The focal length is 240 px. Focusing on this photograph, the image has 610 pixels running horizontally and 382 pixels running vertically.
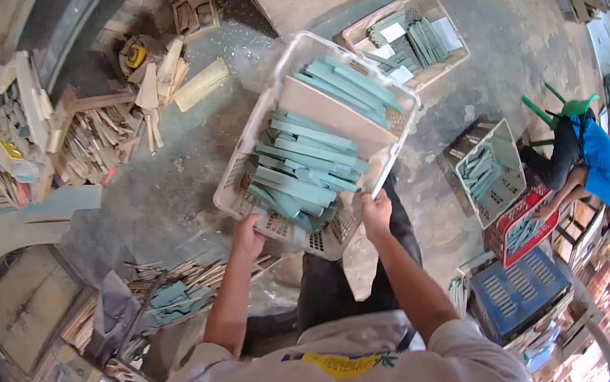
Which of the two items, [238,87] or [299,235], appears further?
[238,87]

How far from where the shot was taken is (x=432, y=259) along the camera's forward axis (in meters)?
1.410

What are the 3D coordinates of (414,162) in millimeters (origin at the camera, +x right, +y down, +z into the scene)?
(559, -141, 1105)

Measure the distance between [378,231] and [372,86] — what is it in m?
0.354

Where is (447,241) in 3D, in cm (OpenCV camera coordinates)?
(94.9, 34.4, 132.9)

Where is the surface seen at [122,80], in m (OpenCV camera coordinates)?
(-0.843, -0.502, 0.748)

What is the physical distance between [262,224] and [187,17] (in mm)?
1015

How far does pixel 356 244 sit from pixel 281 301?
724 millimetres

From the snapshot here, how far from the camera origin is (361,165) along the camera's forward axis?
23.74 inches

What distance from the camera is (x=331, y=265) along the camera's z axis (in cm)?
70.2

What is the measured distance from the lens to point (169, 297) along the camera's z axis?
52.53 inches

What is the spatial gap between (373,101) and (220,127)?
30.76 inches

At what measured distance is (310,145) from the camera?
57.5 cm

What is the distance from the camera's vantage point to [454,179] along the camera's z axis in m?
1.137

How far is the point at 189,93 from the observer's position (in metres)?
0.948

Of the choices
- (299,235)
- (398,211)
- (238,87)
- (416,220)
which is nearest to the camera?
(299,235)

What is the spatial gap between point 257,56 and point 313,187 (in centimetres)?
68.8

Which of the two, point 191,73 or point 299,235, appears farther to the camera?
point 191,73

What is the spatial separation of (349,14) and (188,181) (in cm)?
116.5

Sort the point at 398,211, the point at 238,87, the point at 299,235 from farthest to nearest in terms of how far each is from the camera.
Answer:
the point at 238,87 > the point at 398,211 > the point at 299,235

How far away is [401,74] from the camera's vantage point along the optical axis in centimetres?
86.7

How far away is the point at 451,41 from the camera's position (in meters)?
0.721
